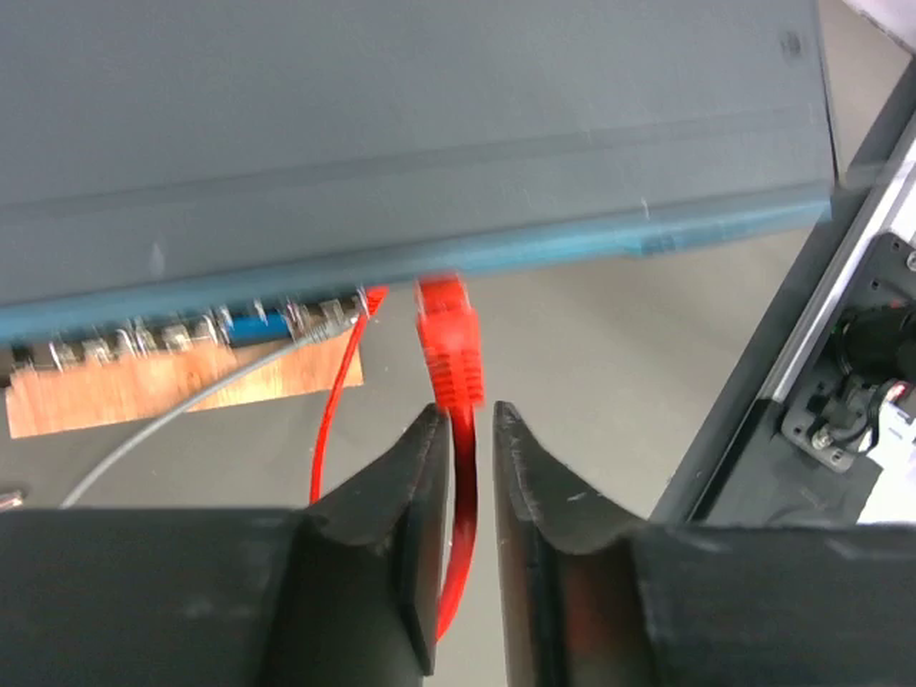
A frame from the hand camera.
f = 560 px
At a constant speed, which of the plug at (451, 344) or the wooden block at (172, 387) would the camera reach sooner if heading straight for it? The plug.
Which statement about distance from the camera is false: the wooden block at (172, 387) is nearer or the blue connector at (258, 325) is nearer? The wooden block is nearer.
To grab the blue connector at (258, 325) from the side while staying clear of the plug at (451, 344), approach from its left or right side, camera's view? Left.
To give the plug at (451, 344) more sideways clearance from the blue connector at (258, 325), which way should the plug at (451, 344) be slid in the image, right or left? Right.
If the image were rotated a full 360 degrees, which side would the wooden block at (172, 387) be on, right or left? Left.
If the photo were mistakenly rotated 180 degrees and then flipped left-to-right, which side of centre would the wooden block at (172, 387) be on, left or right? Left.
